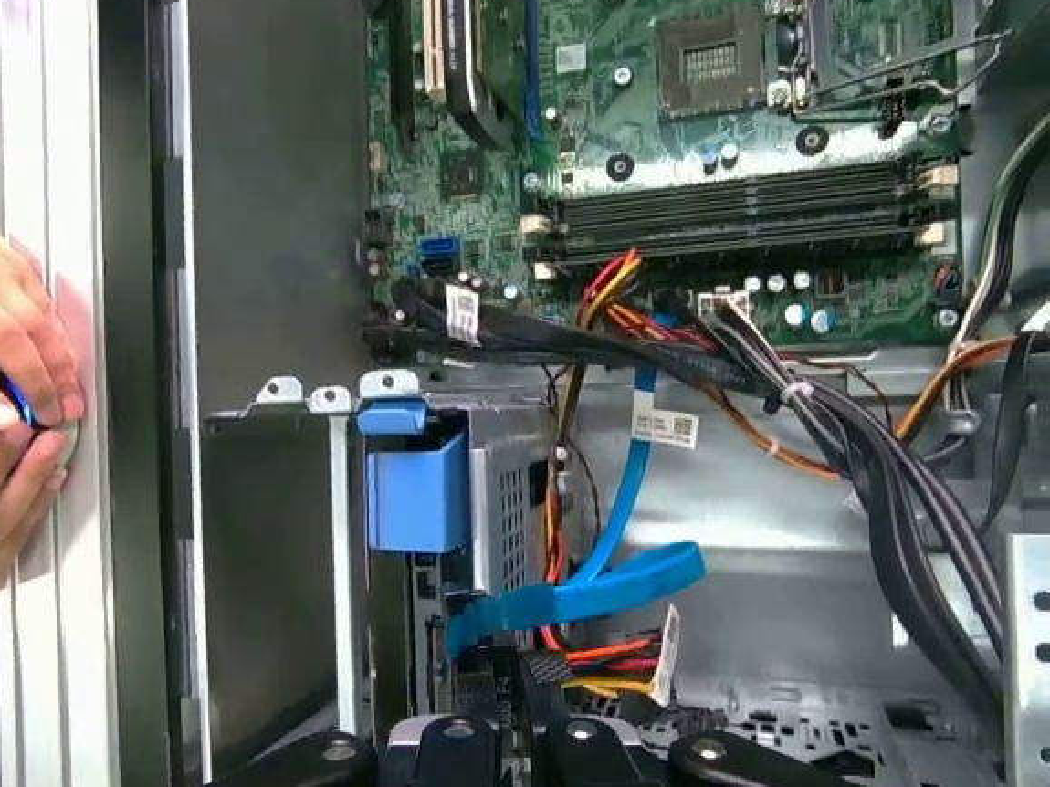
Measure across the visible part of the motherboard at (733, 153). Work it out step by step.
True size ≈ 24.1 cm
Opposite edges: (369, 153), (959, 153)
Size in pixels = 959 - 369 = 590 px
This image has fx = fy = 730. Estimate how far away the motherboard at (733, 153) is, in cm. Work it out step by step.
Distance = focal length * true size / size in pixels = 730 * 24.1 / 590 = 29.8 cm
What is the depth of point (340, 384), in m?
0.312
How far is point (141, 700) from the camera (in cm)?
20.1
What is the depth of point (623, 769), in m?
0.100
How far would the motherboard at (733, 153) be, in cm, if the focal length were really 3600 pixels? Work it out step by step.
Distance = focal length * true size / size in pixels = 3600 * 24.1 / 590 = 147.1 cm
